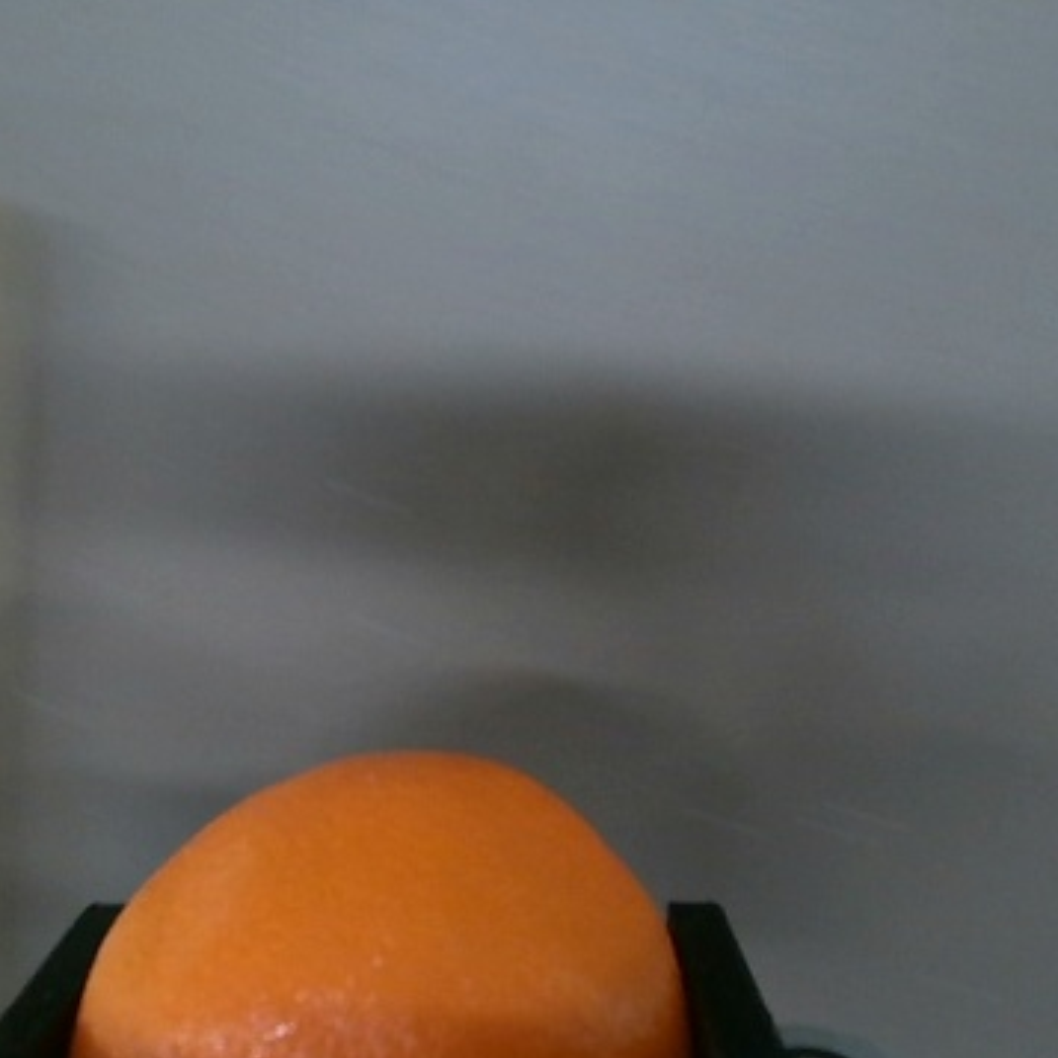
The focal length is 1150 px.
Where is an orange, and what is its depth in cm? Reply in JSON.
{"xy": [395, 988], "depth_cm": 11.2}
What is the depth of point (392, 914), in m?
0.118
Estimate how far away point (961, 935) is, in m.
0.213
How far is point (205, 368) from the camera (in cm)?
19.7
